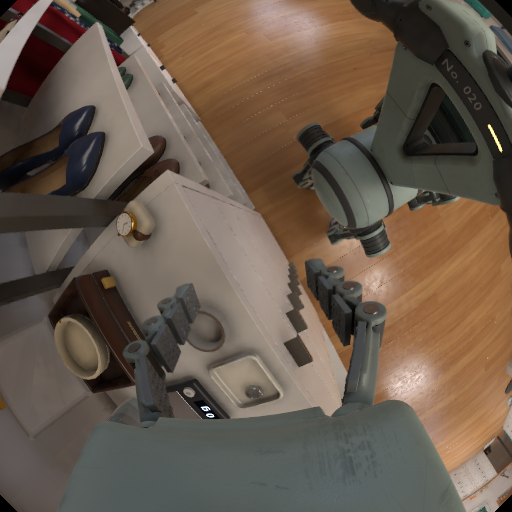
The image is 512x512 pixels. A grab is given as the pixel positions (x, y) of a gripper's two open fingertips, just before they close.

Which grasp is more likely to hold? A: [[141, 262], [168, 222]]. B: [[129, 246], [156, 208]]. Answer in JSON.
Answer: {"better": "B", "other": "slips"}

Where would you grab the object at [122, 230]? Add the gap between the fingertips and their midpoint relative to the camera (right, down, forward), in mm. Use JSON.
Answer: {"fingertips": [[139, 254], [140, 193]], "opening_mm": 83, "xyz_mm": [-157, -43, 252]}

